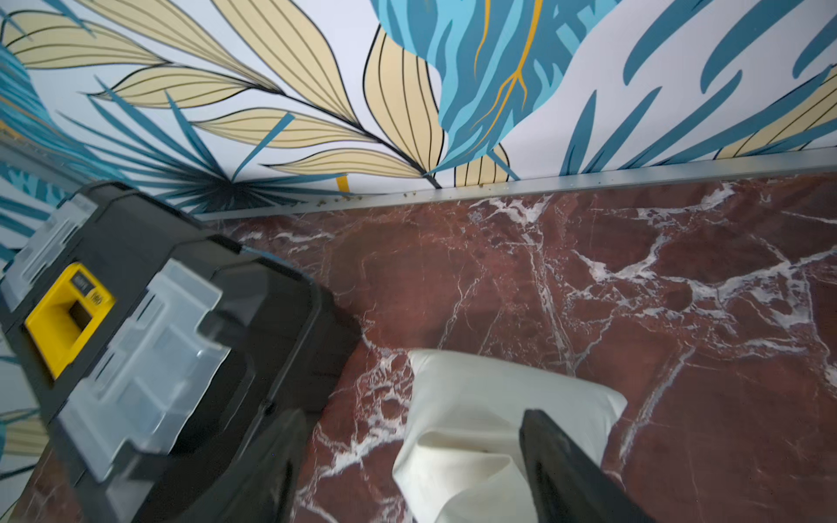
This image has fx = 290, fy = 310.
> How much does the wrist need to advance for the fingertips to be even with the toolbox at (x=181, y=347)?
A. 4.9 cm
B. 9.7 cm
B
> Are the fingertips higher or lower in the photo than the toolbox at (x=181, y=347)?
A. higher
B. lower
B
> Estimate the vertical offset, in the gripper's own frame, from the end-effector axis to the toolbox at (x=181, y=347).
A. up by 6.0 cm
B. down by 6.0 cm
B
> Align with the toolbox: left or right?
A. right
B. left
B
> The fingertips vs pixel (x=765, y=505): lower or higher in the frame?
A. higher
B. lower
A
